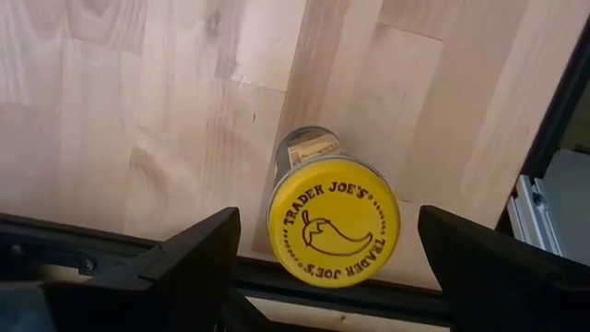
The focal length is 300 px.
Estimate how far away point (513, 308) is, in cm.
6.4
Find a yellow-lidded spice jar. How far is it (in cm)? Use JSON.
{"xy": [334, 219], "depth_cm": 10.7}
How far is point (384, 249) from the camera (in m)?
0.109
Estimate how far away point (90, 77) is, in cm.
18.8
